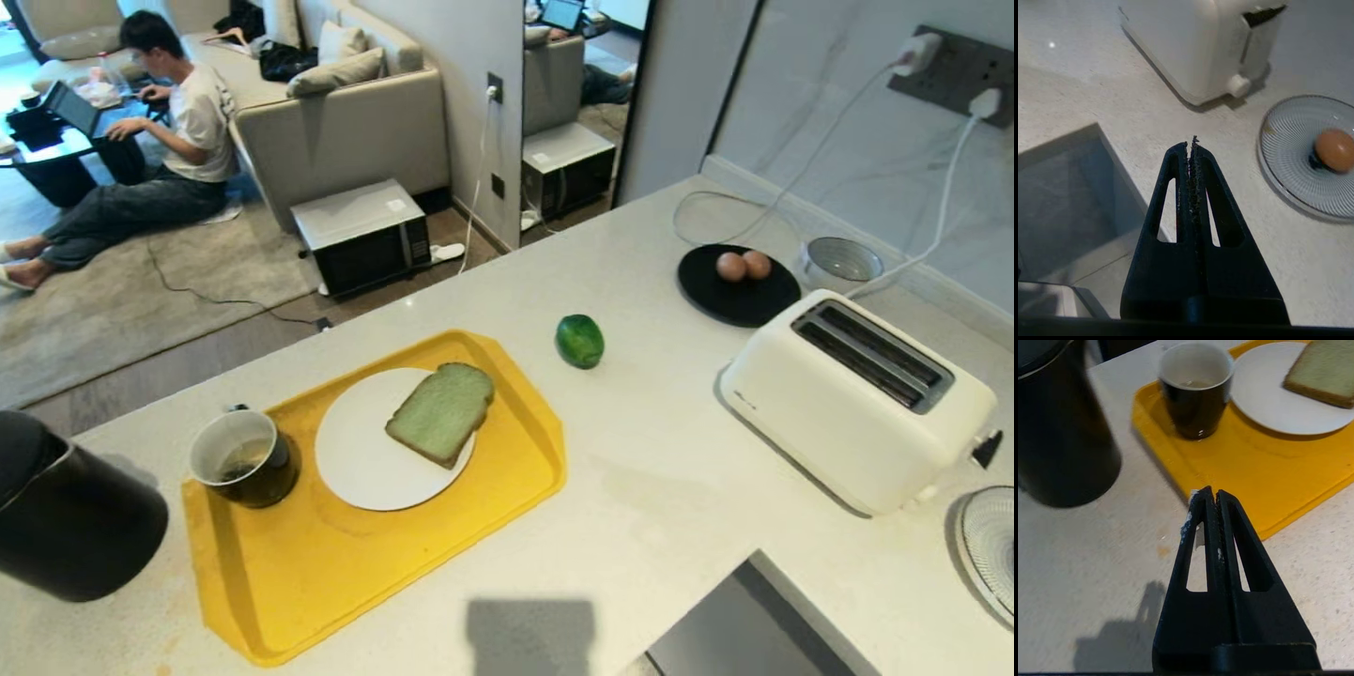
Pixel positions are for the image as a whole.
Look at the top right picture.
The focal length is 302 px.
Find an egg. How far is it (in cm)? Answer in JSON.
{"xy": [1336, 150], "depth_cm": 36.0}
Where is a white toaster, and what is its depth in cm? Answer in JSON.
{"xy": [1204, 43], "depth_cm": 31.0}
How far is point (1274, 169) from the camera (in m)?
0.369
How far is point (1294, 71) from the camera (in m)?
0.479
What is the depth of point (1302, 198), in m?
0.356
